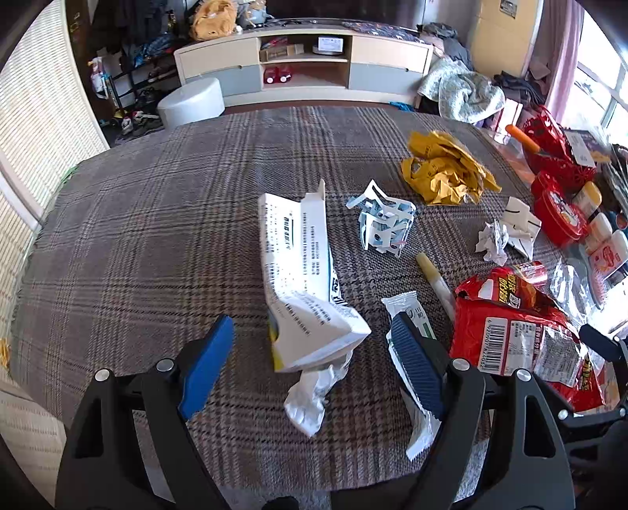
Q1. Judging from the image, how far is pixel 134,137 from the white box seen at 302,283?
1) 90.1 cm 2) 170.4 cm
A1. 2)

Q2. camera to the counter seen at 137,235 distance pls
1) 218.1 cm 2) 50.0 cm 3) 24.0 cm 4) 104.4 cm
A2. 3)

Q3. i need the depth for the white box seen at 302,283
1) 11.1 cm 2) 7.2 cm 3) 17.2 cm
A3. 3)

Q4. For this image, determine the depth of pixel 302,97.
1) 775.7 cm 2) 420.1 cm 3) 123.2 cm 4) 227.5 cm
A4. 3)

